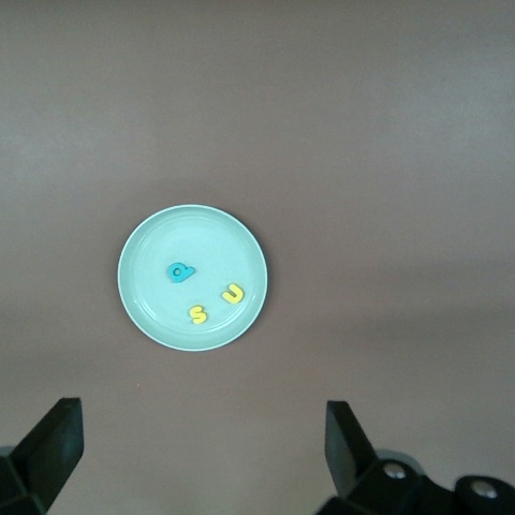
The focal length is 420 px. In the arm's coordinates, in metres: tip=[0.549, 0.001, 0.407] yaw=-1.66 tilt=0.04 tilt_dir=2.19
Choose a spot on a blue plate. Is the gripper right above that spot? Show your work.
Blue plate: at (193, 278)
Where the gripper would land: (233, 261)
Offset right in the picture ≈ -0.055 m
Offset up in the picture ≈ -0.023 m
Picture right, in the arm's axes = (cos(yaw), sin(yaw)) = (cos(-1.66), sin(-1.66)) = (-0.089, -0.996)
Picture up, in the arm's axes = (-sin(yaw), cos(yaw)) = (0.996, -0.089)
Move = offset right * picture right + offset up * picture up = -0.055 * (-0.089, -0.996) + (-0.023) * (0.996, -0.089) = (-0.018, 0.057) m
Target = tip + move = (0.549, 0.001) + (-0.018, 0.057) = (0.531, 0.058) m
Length of the move = sqrt((-0.018)^2 + 0.057^2) = 0.060 m
Lined up (within 0.02 m)? 0.060 >= 0.02, so no
